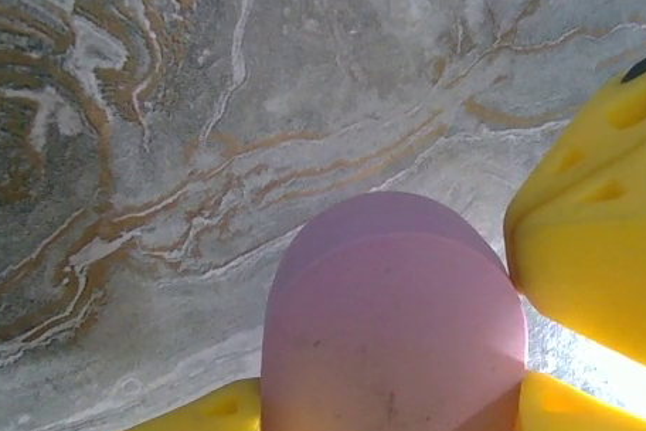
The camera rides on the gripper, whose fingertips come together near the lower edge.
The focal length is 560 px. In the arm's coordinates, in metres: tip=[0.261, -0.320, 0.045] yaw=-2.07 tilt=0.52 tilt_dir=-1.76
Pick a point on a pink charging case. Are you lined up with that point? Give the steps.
Pink charging case: at (391, 359)
Going straight down, the gripper lands at: (384, 412)
Error right in the picture ≈ -0.003 m
Error up in the picture ≈ 0.016 m
Picture right, in the arm's axes = (cos(yaw), sin(yaw)) = (cos(-2.07), sin(-2.07)) = (-0.479, -0.878)
Picture up, in the arm's axes = (-sin(yaw), cos(yaw)) = (0.878, -0.479)
Move = error right × picture right + error up × picture up = -0.003 × (-0.479, -0.878) + 0.016 × (0.878, -0.479) = (0.015, -0.005) m
Goal = tip + move = (0.261, -0.320) + (0.015, -0.005) = (0.276, -0.325) m
Length of the move = √(0.015² + (-0.005)²) = 0.016 m
Lined up (within 0.02 m)? 0.016 < 0.02, so yes
